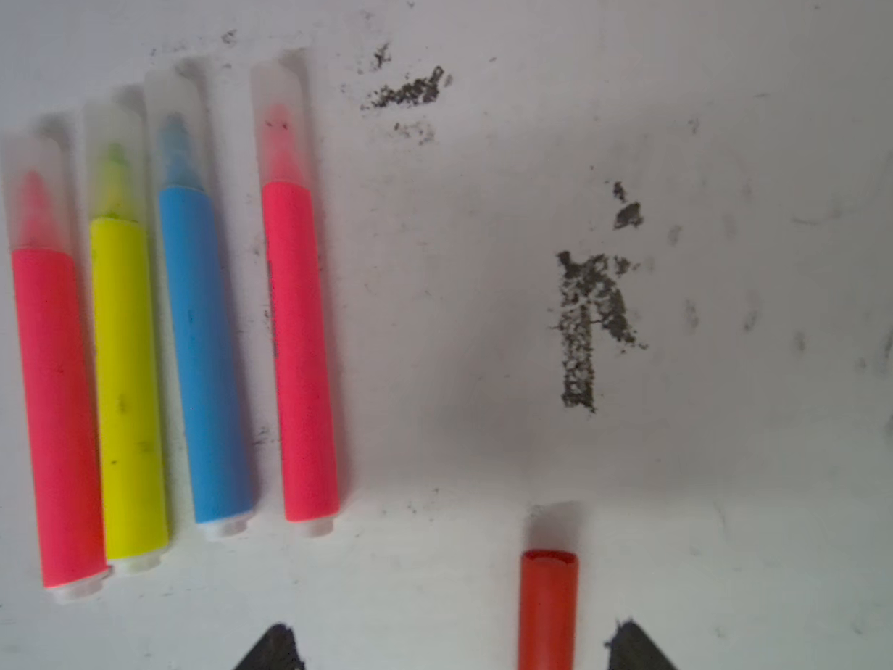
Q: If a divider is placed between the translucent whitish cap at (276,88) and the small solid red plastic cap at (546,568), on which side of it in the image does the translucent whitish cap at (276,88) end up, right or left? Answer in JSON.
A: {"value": "left"}
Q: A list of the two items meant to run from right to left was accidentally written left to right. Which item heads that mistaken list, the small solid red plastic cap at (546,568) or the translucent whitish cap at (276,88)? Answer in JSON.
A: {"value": "the translucent whitish cap"}
